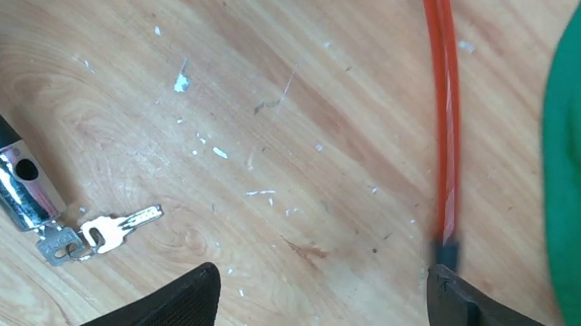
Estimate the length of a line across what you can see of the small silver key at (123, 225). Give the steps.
Actual span ~ 4.2 cm
Opposite edges: (87, 240), (161, 211)
Apparent span = sqrt((161 - 87)**2 + (240 - 211)**2) = 79 px
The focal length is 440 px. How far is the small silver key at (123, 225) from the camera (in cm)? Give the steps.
Depth = focal length * actual span / apparent span = 440 * 4.2 / 79 = 23.4 cm
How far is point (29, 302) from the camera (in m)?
0.233
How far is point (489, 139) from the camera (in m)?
0.258
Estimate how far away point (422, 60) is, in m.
0.247
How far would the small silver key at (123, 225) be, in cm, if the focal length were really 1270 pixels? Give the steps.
Depth = focal length * actual span / apparent span = 1270 * 4.2 / 79 = 67.5 cm
